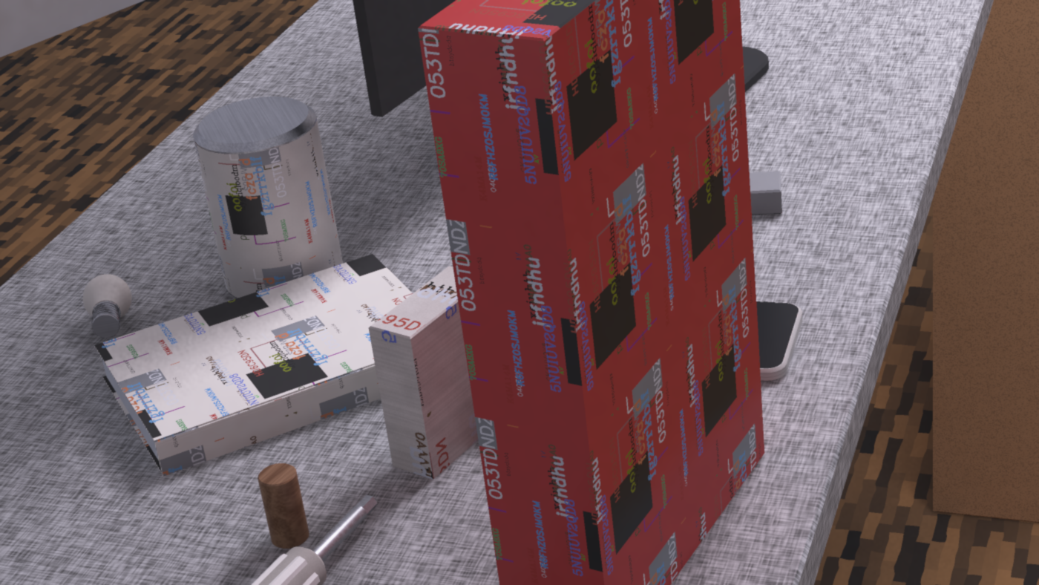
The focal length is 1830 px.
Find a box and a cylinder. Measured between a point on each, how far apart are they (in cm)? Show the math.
Box: pixel (424, 378), depth: about 91.4 cm
Cylinder: pixel (283, 505), depth: about 88.9 cm
Difference in the image plane: about 9.0 cm
Depth difference = 91.4 - 88.9 = 2.5 cm
Straight-line distance = sqrt(difference in the image plane^2 + depth difference^2) = sqrt(9.0^2 + 2.5^2) = 9.3 cm
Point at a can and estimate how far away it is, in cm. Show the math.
Location: (266, 192)
Edges: (248, 98), (288, 281)
Apparent size = sqrt((288 - 248)^2 + (281 - 98)^2) = 187 px
Physical size: about 11.4 cm
Depth = focal length * physical size / apparent size = 1830 * 11.4 / 187 = 111.6 cm
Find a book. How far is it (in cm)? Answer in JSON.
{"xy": [252, 364], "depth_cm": 101.7}
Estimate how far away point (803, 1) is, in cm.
145.8
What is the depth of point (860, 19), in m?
1.412
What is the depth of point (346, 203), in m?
1.232
